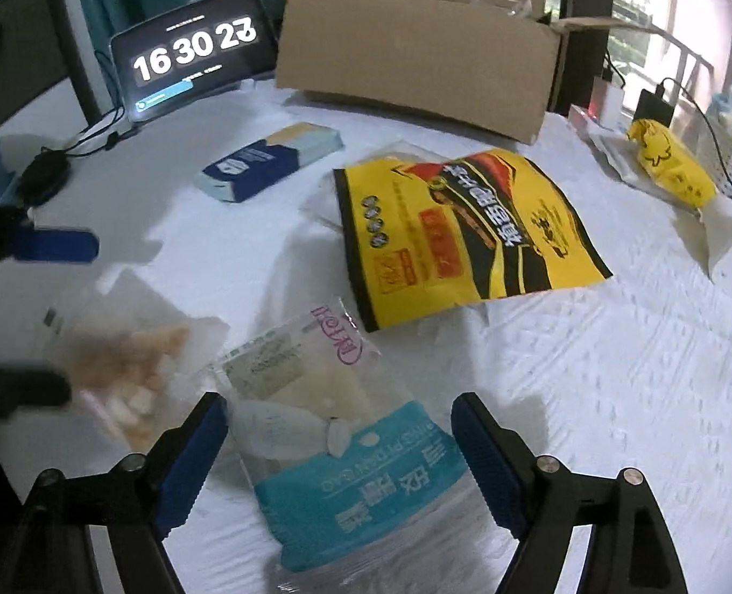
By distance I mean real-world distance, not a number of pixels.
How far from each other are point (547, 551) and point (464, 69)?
304mm

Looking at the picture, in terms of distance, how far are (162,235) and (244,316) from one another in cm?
10.5

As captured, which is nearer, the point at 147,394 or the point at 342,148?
the point at 147,394

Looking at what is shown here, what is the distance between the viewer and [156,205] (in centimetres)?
21.9

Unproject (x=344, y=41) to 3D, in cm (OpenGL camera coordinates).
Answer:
(-1.5, 24.1, -24.3)

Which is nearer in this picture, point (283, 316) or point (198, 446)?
point (198, 446)

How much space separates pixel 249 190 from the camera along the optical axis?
0.21 meters

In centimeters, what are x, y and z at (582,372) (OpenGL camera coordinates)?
(10.7, -3.6, -13.4)

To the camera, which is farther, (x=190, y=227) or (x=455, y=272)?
(x=190, y=227)

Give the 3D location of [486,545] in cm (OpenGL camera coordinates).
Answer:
(4.8, -9.3, -9.3)

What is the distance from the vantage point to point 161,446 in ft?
0.23

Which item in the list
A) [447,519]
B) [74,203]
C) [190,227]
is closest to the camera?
[447,519]

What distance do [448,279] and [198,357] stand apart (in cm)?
12.0

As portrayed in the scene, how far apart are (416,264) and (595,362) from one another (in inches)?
4.20

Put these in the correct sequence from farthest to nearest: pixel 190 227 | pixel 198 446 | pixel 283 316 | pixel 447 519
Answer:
pixel 190 227, pixel 283 316, pixel 447 519, pixel 198 446

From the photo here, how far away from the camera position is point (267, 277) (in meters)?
0.17

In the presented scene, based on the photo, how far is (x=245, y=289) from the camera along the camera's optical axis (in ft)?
0.55

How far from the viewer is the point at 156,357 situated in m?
0.13

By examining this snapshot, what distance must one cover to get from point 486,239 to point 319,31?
27.1 centimetres

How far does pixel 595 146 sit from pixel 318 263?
34.2 centimetres

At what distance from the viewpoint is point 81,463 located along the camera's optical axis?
101 millimetres

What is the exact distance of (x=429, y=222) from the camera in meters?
0.15

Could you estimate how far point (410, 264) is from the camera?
141 millimetres
